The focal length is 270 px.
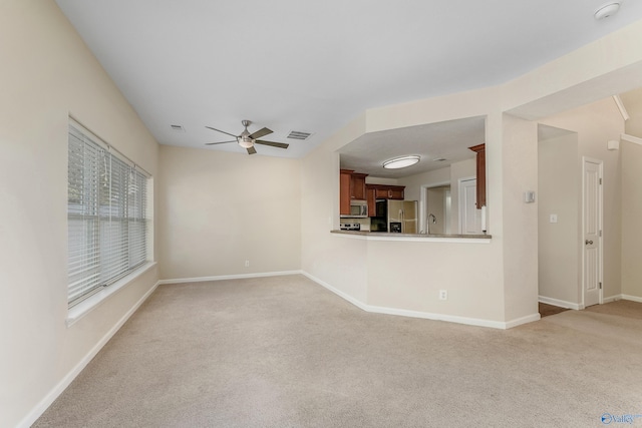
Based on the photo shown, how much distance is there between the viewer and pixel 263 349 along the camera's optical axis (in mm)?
2598

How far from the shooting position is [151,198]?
15.9ft

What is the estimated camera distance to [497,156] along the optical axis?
3088 mm

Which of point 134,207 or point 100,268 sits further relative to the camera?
point 134,207

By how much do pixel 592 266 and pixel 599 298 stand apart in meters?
0.52

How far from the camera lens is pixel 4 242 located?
57.9 inches

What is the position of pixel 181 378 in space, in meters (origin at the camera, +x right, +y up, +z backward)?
(-1.10, -1.29, -2.11)

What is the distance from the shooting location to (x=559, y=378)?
2.08m

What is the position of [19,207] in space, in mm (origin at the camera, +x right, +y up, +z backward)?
(-1777, 35, -1592)

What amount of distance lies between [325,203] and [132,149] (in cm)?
303

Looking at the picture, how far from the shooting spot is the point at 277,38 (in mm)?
2262

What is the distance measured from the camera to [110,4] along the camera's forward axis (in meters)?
1.91

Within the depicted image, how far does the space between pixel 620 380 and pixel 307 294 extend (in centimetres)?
354

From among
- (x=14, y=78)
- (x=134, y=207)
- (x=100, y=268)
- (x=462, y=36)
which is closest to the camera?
(x=14, y=78)

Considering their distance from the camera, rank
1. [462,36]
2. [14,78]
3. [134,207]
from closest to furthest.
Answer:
1. [14,78]
2. [462,36]
3. [134,207]

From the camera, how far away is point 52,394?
184 cm

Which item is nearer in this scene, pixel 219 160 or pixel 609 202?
pixel 609 202

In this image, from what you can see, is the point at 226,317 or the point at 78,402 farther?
the point at 226,317

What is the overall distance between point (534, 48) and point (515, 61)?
7.8 inches

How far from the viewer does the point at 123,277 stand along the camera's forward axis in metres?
3.46

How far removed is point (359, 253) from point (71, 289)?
3113mm

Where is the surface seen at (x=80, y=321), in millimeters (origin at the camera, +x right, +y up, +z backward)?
(-1990, -889, -2236)

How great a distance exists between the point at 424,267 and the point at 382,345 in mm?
1215
